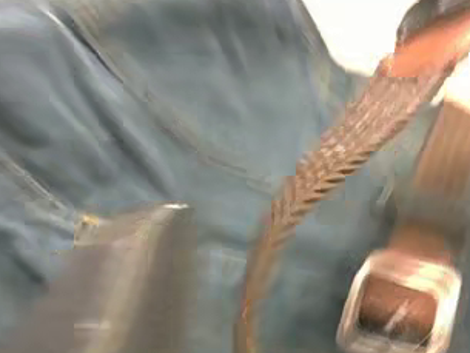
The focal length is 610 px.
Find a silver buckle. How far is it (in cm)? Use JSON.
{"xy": [427, 278], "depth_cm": 26.0}
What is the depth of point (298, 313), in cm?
26.5
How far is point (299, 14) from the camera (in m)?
0.39
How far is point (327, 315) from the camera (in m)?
0.27
